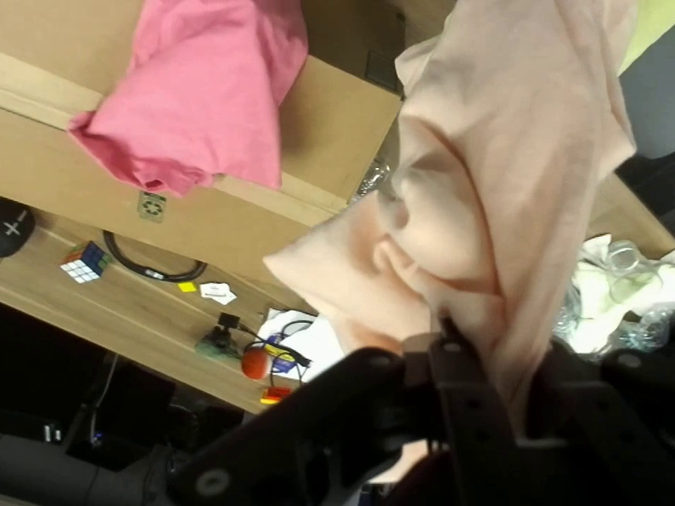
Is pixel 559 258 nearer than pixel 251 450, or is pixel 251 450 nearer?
pixel 251 450

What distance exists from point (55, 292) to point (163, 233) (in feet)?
2.319

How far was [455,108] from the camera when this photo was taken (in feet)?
0.504

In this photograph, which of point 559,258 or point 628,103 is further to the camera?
point 628,103

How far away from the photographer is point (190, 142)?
571mm

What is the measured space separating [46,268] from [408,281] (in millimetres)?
1273

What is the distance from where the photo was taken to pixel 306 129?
1.932 feet

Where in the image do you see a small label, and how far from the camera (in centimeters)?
(152, 206), 69.8 centimeters

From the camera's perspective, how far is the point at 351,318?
0.171 m

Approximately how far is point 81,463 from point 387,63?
10.842 ft

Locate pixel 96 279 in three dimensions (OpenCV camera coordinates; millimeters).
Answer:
(-554, 61, 1237)

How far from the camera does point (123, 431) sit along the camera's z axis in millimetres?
2653

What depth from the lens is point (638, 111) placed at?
3.175 ft

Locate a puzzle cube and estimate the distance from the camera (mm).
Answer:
(86, 262), 1116 mm

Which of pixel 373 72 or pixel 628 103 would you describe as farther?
pixel 628 103

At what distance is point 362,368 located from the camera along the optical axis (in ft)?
0.380

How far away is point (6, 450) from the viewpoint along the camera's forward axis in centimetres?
291.1

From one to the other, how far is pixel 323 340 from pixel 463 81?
1149mm

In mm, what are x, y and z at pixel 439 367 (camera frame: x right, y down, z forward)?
(23, 26, 116)
